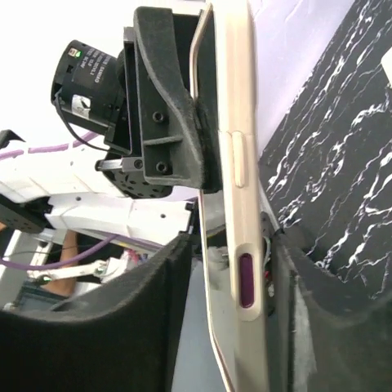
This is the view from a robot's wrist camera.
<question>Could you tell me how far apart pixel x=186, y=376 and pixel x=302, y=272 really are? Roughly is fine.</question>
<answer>approx. 69cm</answer>
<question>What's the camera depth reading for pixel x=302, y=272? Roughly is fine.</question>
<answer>approx. 9cm</answer>
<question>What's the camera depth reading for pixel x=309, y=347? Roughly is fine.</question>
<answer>approx. 6cm</answer>
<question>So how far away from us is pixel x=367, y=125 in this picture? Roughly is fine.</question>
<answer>approx. 45cm</answer>
